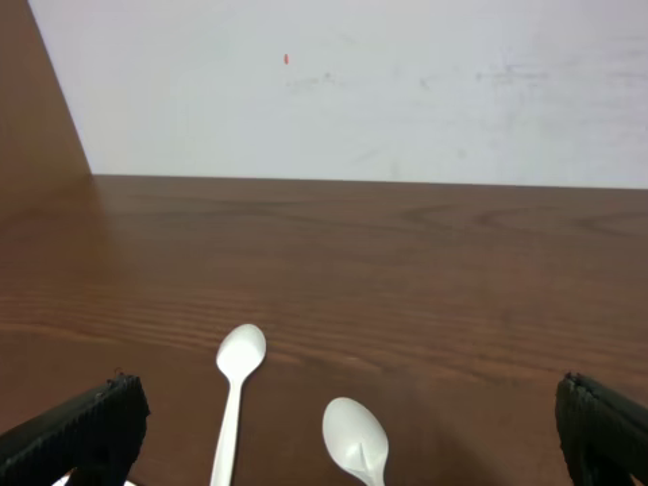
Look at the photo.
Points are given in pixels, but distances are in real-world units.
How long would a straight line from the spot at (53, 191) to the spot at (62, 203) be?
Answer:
38 mm
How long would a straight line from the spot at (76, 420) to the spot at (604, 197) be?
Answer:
614 mm
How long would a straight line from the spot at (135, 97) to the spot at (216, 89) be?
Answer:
126 mm
